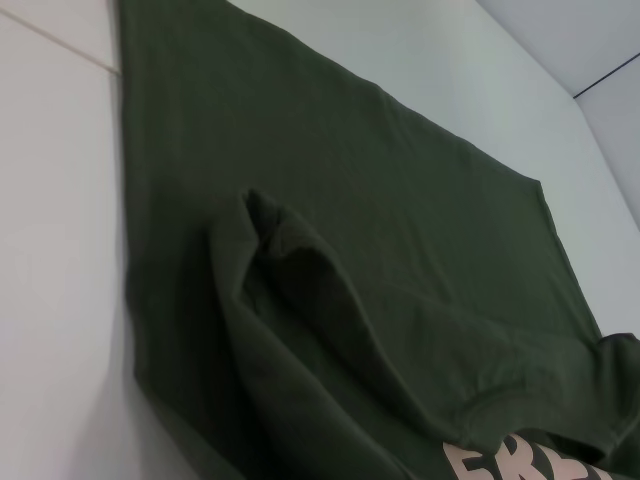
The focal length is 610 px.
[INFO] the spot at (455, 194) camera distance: 529 mm
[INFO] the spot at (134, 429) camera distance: 222 mm
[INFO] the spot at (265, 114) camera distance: 381 mm
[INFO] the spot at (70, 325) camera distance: 225 mm
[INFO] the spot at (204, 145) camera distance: 326 mm
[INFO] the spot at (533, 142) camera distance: 792 mm
